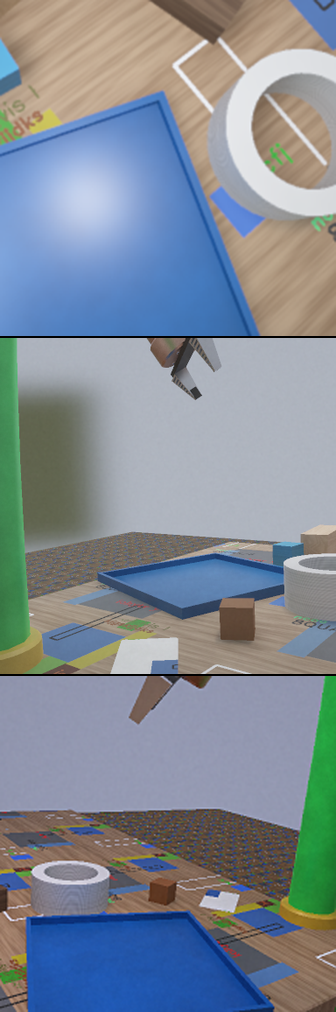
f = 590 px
**So how far away from us is the tray located at column 62, row 273 in this picture in mm?**
384

**Report the depth value at the surface at column 71, row 222. (in mm)**
390

**How far does the camera sit from the surface at column 74, row 202 in mm?**
392

**Where along the depth axis is the surface at column 34, row 255, counting from the camera in mm?**
382

